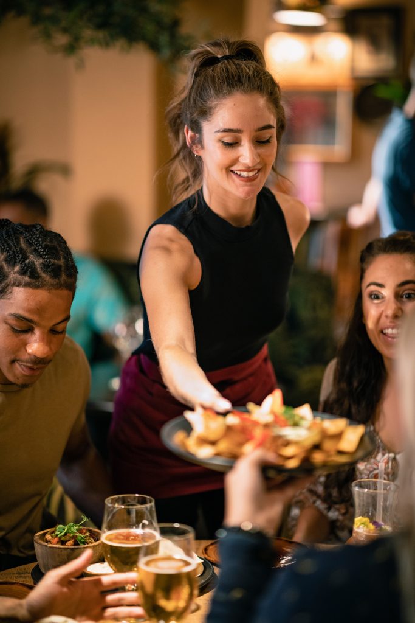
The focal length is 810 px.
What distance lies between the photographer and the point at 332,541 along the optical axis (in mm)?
2064

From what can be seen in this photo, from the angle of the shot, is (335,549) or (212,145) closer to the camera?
(335,549)

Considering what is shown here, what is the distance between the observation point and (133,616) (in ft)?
4.42

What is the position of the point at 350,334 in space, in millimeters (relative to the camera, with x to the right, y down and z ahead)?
(393, 64, 2234)

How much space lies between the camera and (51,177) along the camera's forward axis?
5.25 metres

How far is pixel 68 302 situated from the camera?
69.6 inches

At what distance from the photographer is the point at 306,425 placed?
4.17 feet

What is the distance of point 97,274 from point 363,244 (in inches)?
105

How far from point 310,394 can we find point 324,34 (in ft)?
11.4

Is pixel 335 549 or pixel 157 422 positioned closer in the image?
pixel 335 549

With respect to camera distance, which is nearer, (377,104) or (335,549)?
(335,549)

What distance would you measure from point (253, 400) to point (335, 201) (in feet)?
20.1

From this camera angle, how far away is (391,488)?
161 cm

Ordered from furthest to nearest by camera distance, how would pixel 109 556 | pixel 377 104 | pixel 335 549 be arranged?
pixel 377 104, pixel 109 556, pixel 335 549

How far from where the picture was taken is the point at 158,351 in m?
1.68

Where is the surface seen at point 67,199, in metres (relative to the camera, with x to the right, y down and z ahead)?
(-0.90, -0.72, 5.25)

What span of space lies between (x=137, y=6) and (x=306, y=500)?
2809mm

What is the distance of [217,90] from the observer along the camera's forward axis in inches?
73.7

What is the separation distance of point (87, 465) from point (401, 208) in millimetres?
2121

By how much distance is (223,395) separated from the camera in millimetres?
2084

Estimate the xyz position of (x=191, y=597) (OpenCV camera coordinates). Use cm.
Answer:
(-2, 43, 122)

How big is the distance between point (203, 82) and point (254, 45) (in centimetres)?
20

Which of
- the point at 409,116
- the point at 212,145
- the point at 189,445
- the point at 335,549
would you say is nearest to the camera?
the point at 335,549
